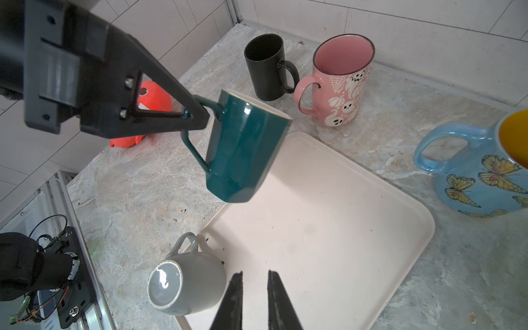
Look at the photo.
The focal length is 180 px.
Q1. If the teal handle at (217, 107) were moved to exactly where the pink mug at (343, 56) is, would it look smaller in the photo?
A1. yes

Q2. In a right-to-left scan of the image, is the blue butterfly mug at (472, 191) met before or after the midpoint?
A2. before

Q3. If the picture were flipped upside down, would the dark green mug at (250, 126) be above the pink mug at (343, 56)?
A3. yes

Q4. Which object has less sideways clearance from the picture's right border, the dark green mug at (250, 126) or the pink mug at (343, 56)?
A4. the pink mug

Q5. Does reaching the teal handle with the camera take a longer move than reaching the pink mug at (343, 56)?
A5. no

